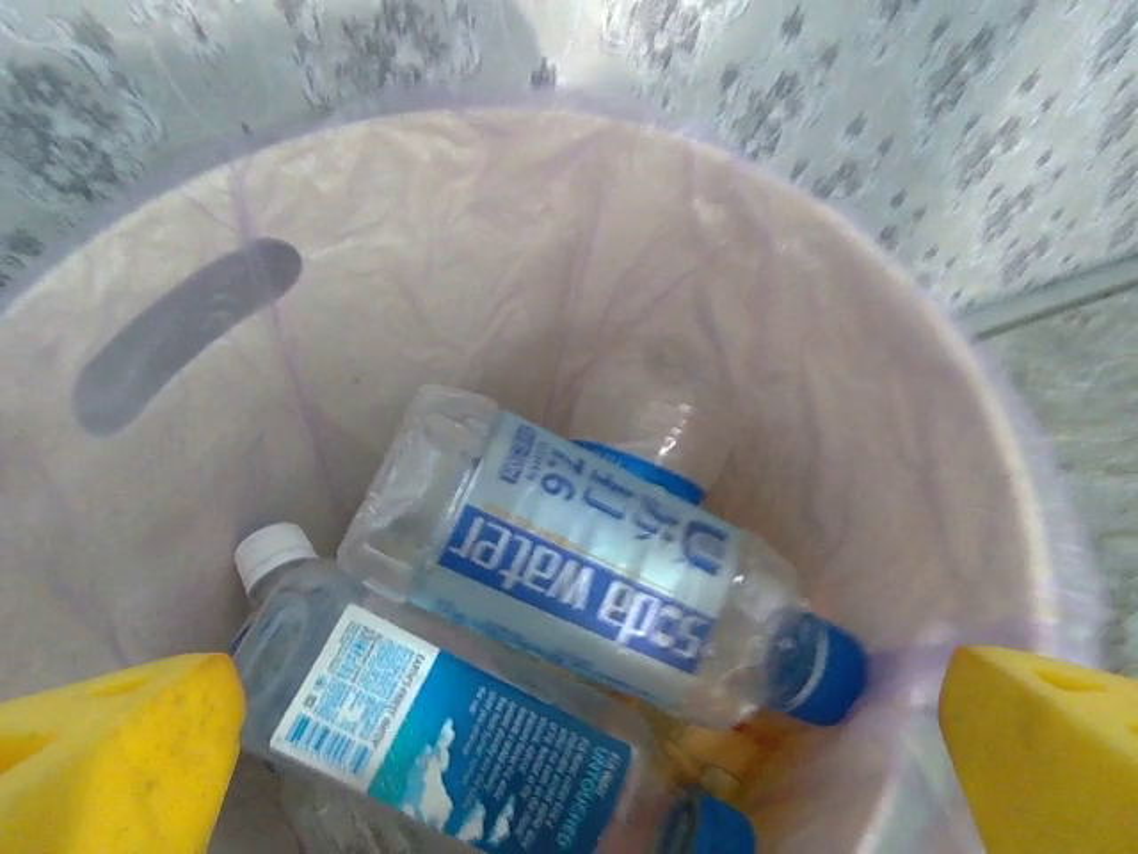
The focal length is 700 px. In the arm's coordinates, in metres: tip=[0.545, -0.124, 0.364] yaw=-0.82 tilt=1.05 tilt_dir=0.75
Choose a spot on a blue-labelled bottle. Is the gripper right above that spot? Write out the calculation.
Blue-labelled bottle: at (495, 523)
Where the gripper would land: (585, 797)
Gap right in the picture ≈ -0.023 m
Gap up in the picture ≈ 0.057 m
Picture right, in the arm's axes = (cos(yaw), sin(yaw)) = (cos(-0.82), sin(-0.82)) = (0.682, -0.731)
Picture up, in the arm's axes = (-sin(yaw), cos(yaw)) = (0.731, 0.682)
Move = gap right × picture right + gap up × picture up = -0.023 × (0.682, -0.731) + 0.057 × (0.731, 0.682) = (0.026, 0.056) m
Target = tip + move = (0.545, -0.124) + (0.026, 0.056) = (0.571, -0.068) m
Length of the move = √(0.026² + 0.056²) = 0.062 m
Lined up (within 0.02 m)? 0.062 ≥ 0.02, so no
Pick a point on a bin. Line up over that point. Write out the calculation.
Bin: at (216, 363)
Where the gripper would land: (585, 797)
Gap right in the picture ≈ -0.133 m
Gap up in the picture ≈ 0.136 m
Picture right, in the arm's axes = (cos(yaw), sin(yaw)) = (cos(-0.82), sin(-0.82)) = (0.682, -0.731)
Picture up, in the arm's axes = (-sin(yaw), cos(yaw)) = (0.731, 0.682)
Move = gap right × picture right + gap up × picture up = -0.133 × (0.682, -0.731) + 0.136 × (0.731, 0.682) = (0.009, 0.190) m
Target = tip + move = (0.545, -0.124) + (0.009, 0.190) = (0.554, 0.066) m
Length of the move = √(0.009² + 0.190²) = 0.190 m
Lined up before moving (within 0.02 m)? 0.190 ≥ 0.02, so no
